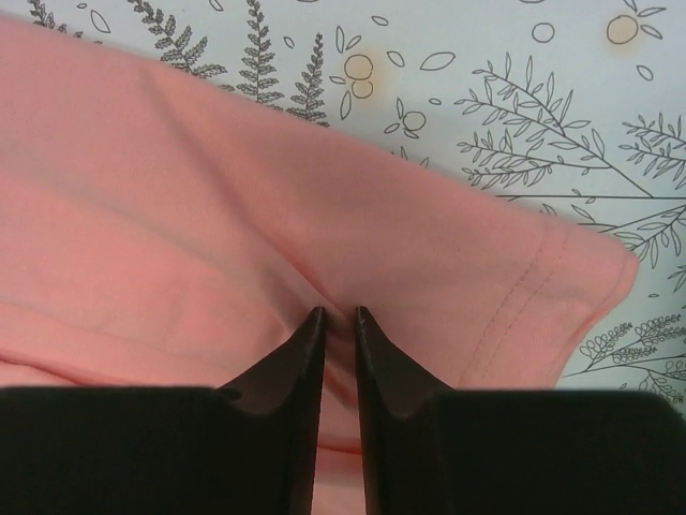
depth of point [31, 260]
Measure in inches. Approx. 6.1 in
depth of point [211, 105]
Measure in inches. Approx. 5.4 in
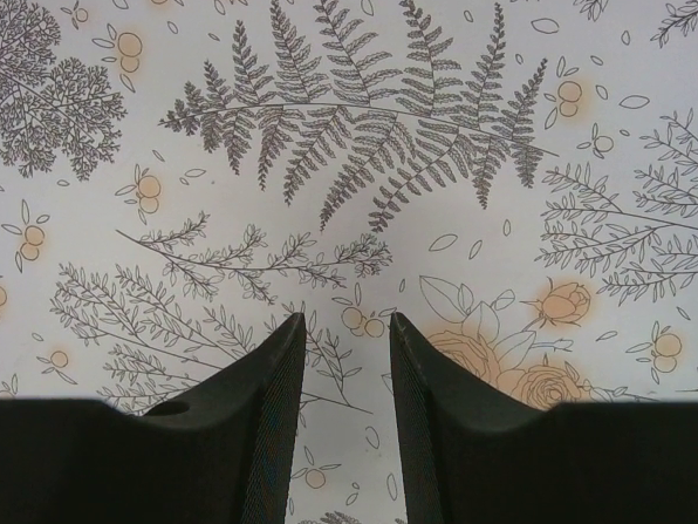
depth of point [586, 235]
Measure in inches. Approx. 7.2 in
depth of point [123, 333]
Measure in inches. Approx. 8.2 in
